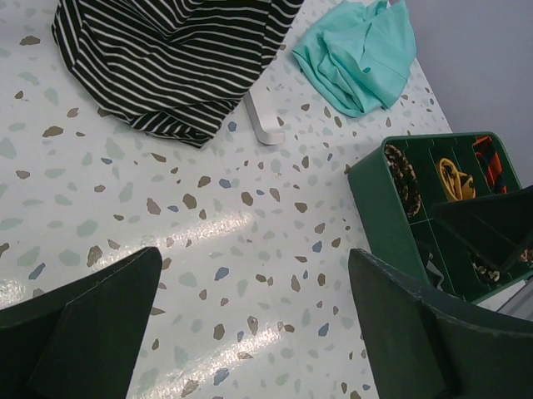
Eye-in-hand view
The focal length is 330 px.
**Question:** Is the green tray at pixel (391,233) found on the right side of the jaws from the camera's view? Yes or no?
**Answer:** Yes.

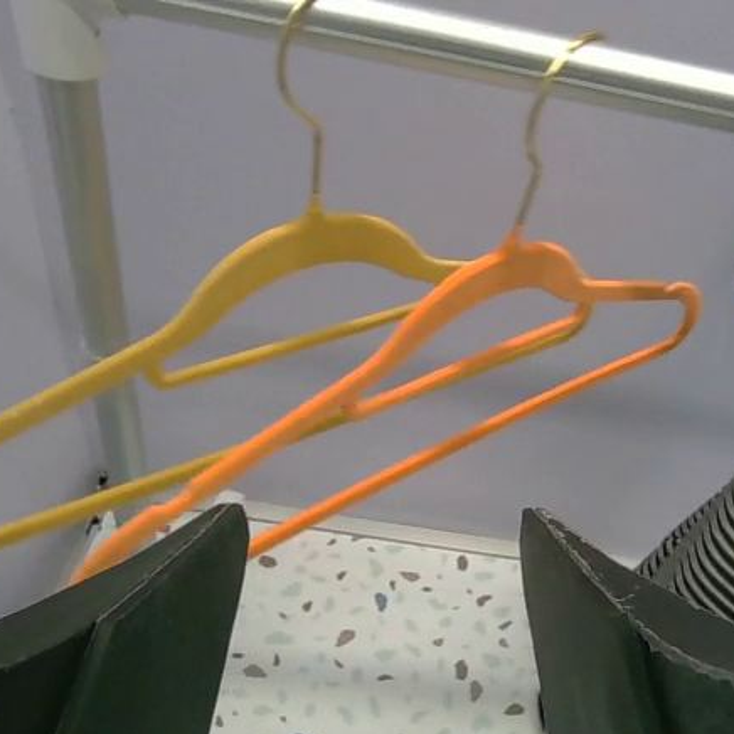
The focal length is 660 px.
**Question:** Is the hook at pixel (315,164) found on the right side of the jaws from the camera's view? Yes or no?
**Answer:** No.

